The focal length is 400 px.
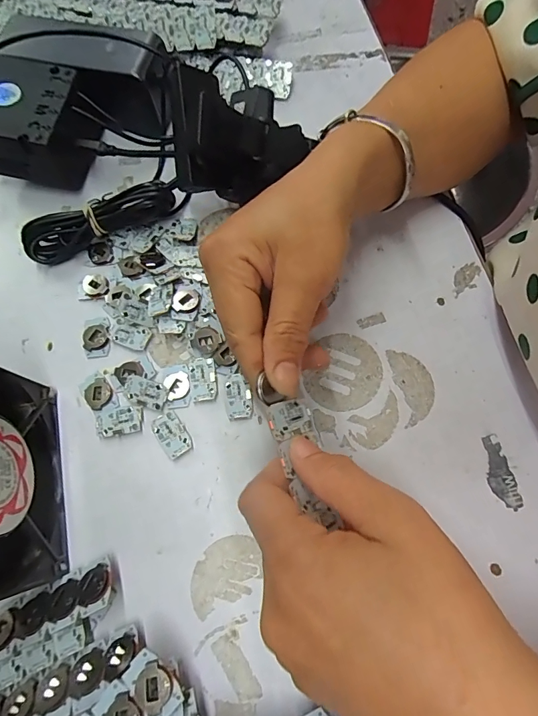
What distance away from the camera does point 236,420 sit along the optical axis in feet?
0.885

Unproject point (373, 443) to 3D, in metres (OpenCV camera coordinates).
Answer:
(0.068, 0.056, 0.258)

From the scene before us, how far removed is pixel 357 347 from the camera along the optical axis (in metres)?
0.279

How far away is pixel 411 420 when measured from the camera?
0.853 feet

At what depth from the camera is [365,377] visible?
10.71 inches

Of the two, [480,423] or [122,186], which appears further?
[122,186]

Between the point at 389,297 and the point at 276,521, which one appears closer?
the point at 276,521

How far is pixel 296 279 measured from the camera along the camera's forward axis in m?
0.196

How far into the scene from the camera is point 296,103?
359mm

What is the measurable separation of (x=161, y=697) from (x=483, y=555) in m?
0.190

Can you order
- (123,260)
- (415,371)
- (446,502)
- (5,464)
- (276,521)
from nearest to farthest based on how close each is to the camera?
1. (276,521)
2. (5,464)
3. (446,502)
4. (415,371)
5. (123,260)

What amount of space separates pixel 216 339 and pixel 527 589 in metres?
0.243

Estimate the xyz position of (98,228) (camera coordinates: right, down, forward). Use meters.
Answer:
(-0.125, -0.095, 0.304)

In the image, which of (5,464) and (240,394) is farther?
(240,394)

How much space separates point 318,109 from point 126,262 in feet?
0.737

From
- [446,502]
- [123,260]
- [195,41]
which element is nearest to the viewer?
[446,502]

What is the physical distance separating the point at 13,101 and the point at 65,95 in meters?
0.036

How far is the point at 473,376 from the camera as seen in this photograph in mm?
267

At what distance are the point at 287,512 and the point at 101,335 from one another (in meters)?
0.200

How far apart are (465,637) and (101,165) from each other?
0.379 meters

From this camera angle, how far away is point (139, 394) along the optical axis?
275 millimetres

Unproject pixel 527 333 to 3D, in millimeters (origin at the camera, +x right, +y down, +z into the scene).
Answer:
(147, -14, 221)

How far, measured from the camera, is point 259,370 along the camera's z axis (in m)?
0.201
